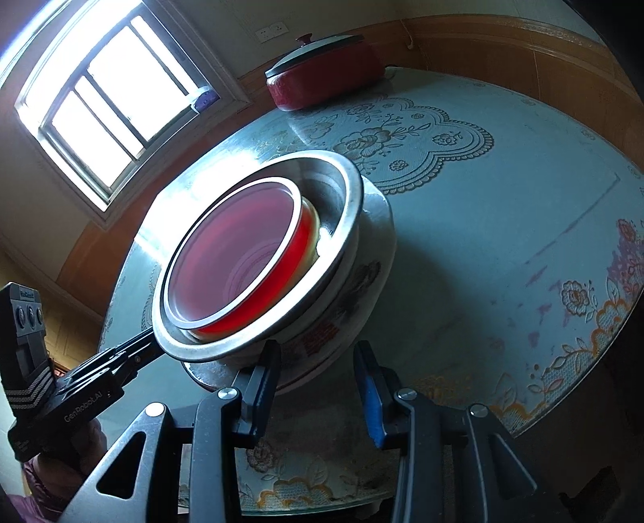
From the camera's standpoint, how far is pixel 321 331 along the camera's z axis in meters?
0.118

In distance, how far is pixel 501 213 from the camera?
0.504 ft

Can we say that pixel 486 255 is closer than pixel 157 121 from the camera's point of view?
Yes

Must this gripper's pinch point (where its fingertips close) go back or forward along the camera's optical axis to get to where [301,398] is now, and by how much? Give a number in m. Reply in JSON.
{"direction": "forward", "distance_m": 0.021}

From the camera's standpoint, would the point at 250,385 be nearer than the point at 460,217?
Yes

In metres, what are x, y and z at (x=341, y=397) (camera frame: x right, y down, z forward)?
(0.015, 0.072, 0.140)

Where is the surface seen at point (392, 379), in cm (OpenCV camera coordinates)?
(2.9, 3.9, 8.8)

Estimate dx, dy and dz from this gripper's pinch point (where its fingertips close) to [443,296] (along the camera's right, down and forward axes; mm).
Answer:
(81, -26, 17)

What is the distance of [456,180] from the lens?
192 millimetres

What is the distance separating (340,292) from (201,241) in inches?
4.97

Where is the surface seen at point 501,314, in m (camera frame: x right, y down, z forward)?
(0.113, 0.020, 0.120)

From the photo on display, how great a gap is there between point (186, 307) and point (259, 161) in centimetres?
35.6

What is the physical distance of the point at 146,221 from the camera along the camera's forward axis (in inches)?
25.68

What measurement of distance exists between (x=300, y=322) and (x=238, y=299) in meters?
0.031

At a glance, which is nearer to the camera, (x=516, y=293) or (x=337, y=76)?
(x=516, y=293)

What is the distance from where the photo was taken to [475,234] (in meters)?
0.156

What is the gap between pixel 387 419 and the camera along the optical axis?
70mm

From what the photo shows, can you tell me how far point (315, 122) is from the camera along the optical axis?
1.402 ft

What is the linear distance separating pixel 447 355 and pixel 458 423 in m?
0.068

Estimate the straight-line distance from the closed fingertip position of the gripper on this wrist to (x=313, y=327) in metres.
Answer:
0.017

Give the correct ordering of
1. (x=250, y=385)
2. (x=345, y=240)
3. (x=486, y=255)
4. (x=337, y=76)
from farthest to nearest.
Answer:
(x=337, y=76), (x=486, y=255), (x=345, y=240), (x=250, y=385)

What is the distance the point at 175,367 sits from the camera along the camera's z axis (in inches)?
8.62

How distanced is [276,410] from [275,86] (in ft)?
2.099

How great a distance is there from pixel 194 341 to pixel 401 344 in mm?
124

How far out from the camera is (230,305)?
0.114 metres

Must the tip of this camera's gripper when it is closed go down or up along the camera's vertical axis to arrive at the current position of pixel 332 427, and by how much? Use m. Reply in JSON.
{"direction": "down", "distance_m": 0.052}

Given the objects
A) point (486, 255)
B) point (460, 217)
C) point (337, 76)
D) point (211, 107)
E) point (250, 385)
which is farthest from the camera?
point (211, 107)
